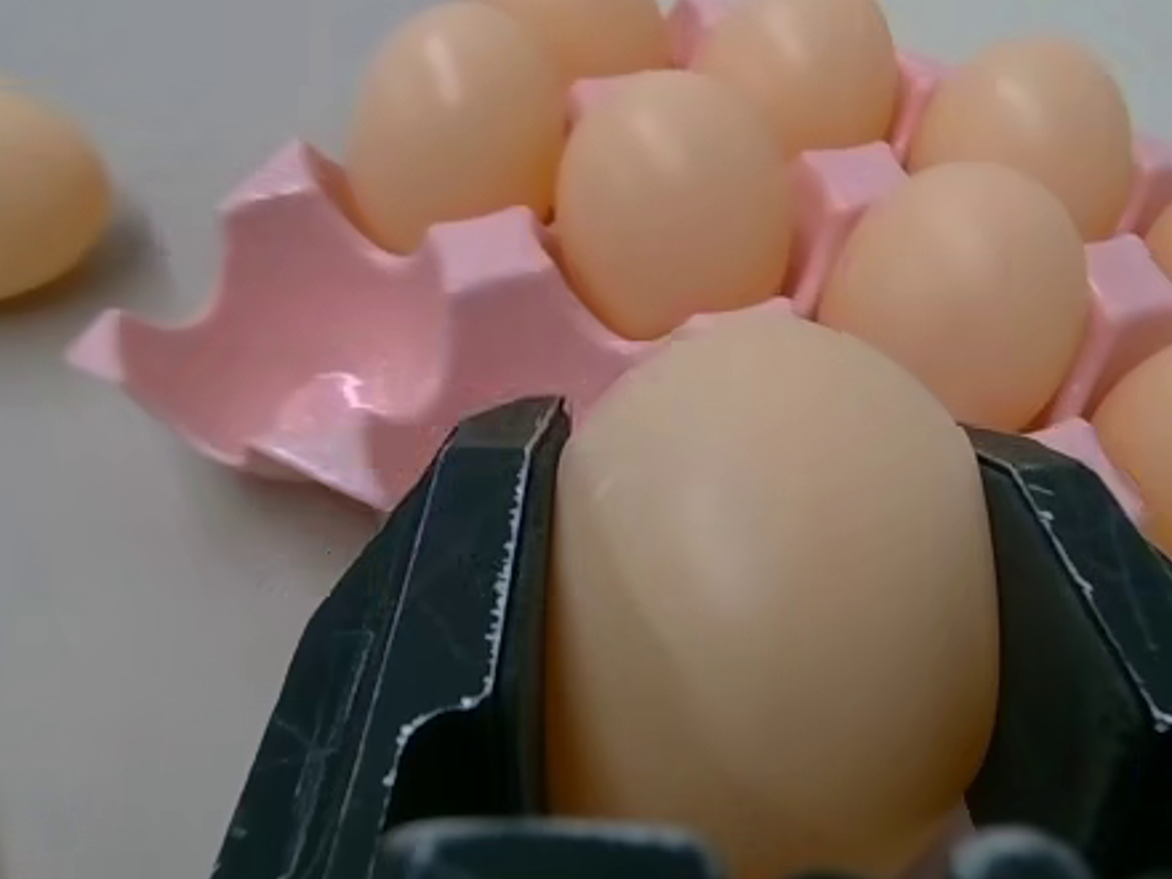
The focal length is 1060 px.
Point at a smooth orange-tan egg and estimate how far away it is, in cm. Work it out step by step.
Location: (957, 275)
Edge pixels: (871, 210), (1072, 354)
Span in pixels = √((1072 - 871)² + (354 - 210)²) = 247 px
Actual span ≈ 3.9 cm
Distance from the camera = focal length × actual span / span in pixels = 1060 × 3.9 / 247 = 16.7 cm
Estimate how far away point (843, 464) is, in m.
0.08
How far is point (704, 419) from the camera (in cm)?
7.9
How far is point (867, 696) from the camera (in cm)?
7.1
